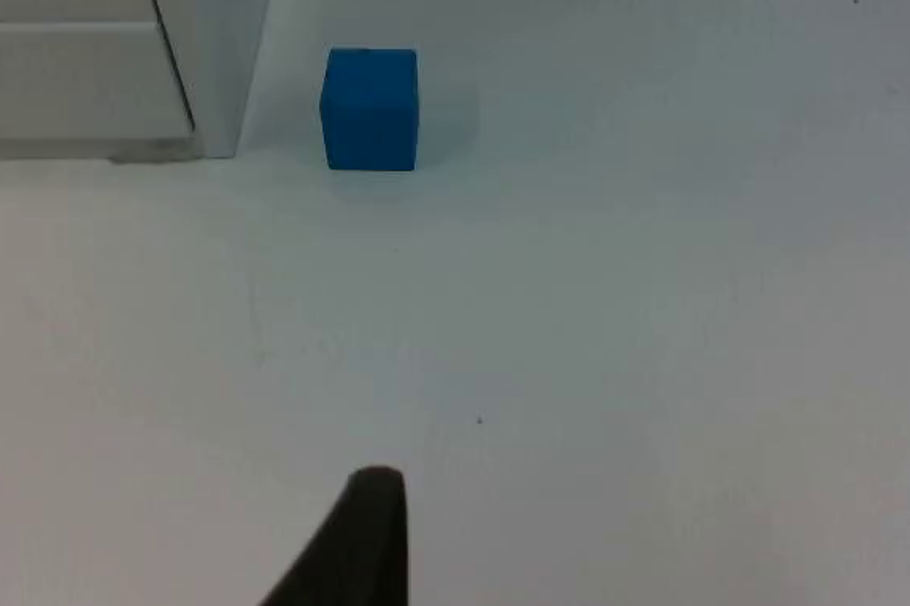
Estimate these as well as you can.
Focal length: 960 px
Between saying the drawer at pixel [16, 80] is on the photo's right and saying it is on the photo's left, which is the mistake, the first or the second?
the first
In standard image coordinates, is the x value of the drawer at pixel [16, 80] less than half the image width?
yes
